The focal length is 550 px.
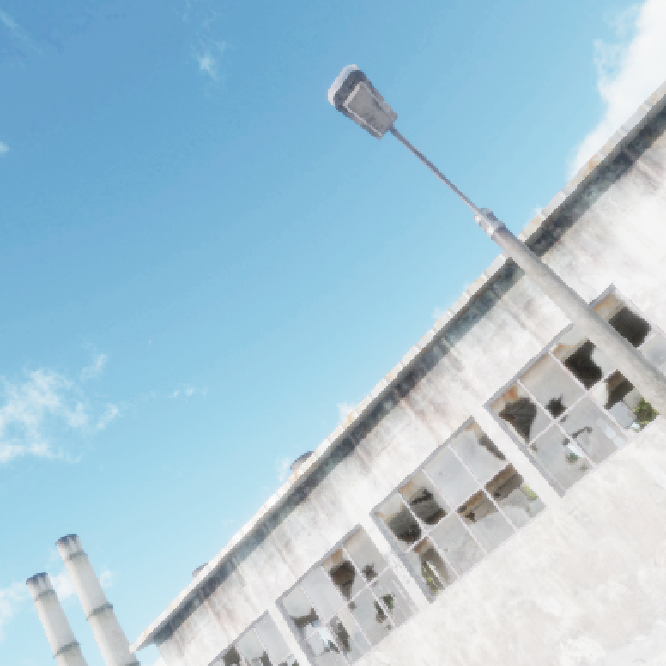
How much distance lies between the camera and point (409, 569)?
1271 cm

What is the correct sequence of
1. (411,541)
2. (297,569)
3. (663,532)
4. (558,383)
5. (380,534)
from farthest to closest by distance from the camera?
(411,541) → (558,383) → (297,569) → (380,534) → (663,532)

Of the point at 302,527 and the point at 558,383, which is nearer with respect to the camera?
the point at 302,527

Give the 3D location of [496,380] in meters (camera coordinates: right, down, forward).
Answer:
(3.75, 1.11, 11.96)

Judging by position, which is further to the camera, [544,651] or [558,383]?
[558,383]

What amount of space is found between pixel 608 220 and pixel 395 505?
32.6ft

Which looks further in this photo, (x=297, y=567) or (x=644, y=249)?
(x=297, y=567)

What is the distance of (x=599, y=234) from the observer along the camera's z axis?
11102mm

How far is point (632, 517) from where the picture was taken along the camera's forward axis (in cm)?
991

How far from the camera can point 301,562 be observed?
14.5m

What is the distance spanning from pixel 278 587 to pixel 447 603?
5.10 m

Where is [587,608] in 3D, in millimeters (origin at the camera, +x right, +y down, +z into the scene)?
(5245, 5661, 10127)

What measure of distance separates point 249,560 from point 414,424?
663cm

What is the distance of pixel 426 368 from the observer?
42.8 feet

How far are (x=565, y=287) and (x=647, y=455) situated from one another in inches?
204

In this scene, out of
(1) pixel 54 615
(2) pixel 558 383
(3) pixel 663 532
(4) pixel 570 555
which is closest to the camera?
(3) pixel 663 532

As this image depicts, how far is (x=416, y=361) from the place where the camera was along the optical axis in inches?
514

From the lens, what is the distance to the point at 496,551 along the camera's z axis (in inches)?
449

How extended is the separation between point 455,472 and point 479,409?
15.7 m

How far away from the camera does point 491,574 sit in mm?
11394

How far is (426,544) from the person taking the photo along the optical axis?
1116 inches

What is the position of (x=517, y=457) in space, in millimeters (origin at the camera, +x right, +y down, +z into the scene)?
(4104, 2769, 11435)

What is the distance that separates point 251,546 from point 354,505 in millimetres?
3813
